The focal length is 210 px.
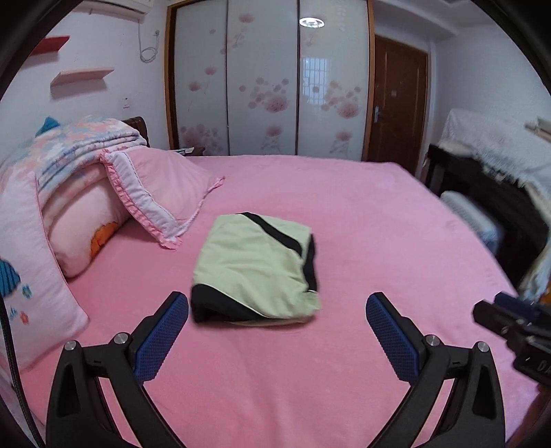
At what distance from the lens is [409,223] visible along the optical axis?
71.1 centimetres

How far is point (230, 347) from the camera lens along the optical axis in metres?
0.354

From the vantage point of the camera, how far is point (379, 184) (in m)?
1.038

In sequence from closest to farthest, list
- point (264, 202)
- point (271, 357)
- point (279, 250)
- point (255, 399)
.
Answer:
1. point (255, 399)
2. point (271, 357)
3. point (279, 250)
4. point (264, 202)

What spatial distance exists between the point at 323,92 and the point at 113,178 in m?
1.921

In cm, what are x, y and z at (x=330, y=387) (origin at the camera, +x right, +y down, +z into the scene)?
(9.7, 26.4, 28.2)

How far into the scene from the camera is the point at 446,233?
2.102 ft

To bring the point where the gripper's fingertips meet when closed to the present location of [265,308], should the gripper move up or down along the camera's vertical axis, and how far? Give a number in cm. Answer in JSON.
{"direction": "down", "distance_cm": 10.6}

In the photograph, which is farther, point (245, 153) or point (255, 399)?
point (245, 153)

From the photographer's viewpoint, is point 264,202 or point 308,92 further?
point 308,92

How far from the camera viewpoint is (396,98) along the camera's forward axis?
200.8 centimetres

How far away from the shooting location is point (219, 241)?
52.8 centimetres

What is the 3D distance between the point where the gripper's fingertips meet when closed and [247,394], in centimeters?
28.0

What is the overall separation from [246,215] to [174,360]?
1.390 ft

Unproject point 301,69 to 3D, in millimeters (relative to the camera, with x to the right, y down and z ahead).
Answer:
(265, -1550, 1549)

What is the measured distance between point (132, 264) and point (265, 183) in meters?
0.720

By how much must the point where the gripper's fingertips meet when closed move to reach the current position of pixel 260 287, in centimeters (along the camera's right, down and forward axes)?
(-2.6, 7.3, 28.5)

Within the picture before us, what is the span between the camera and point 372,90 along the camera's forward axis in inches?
61.76

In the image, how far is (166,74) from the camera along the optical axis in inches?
61.27

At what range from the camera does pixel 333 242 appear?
0.622 m

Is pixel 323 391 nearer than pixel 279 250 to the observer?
Yes

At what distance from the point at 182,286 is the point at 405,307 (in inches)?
21.31

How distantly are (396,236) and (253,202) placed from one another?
56.5 centimetres

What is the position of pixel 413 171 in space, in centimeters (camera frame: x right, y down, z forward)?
(207.4, -92.5, 253.7)

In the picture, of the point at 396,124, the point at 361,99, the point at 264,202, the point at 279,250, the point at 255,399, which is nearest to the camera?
the point at 255,399

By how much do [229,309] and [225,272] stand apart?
0.294ft

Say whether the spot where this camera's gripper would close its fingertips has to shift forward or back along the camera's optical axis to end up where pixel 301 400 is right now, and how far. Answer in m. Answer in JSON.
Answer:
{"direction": "forward", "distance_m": 0.136}
